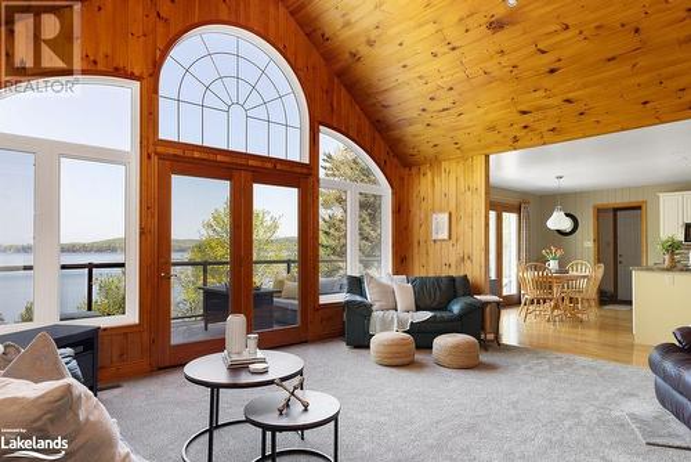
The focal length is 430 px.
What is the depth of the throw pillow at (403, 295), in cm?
512.1
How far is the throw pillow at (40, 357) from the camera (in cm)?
140.6
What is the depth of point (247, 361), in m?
2.494
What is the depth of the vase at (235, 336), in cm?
259.0
